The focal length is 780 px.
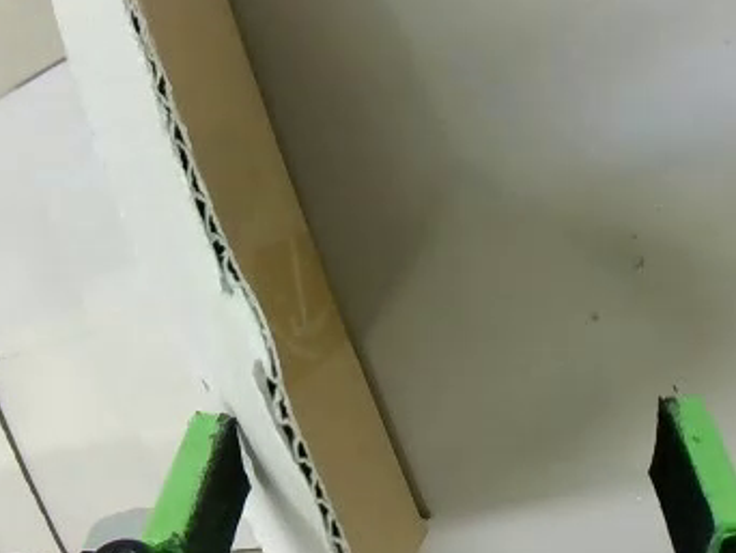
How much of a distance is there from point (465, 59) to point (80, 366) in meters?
0.239

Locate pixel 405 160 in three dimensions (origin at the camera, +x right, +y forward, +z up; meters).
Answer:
(0.014, 0.288, 0.043)

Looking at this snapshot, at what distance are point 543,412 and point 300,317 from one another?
0.332ft

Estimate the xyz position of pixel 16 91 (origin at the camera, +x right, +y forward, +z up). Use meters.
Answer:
(-0.170, 0.340, 0.085)

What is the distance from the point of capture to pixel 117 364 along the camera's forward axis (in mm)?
360

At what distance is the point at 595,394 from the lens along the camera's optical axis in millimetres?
287

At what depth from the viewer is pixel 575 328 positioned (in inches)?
11.12

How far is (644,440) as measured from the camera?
285 millimetres

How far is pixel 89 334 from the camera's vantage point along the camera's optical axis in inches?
14.24

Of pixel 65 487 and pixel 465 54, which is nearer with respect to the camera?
pixel 465 54

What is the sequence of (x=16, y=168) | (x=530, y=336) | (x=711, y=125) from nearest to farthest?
(x=711, y=125)
(x=530, y=336)
(x=16, y=168)

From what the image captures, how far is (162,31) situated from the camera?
9.83 inches

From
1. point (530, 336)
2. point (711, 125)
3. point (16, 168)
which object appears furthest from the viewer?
point (16, 168)

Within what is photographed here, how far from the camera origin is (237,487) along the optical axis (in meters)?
0.135

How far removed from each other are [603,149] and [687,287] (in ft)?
0.194

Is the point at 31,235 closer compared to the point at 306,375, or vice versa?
the point at 306,375

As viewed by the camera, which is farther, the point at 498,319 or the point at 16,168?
the point at 16,168

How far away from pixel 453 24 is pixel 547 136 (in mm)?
53

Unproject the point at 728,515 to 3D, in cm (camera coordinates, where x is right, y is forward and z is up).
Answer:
(5.2, 10.2, -3.6)

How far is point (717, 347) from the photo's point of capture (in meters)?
0.266

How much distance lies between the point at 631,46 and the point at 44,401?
331 mm

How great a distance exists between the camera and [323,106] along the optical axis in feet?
0.961

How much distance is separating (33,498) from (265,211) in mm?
256
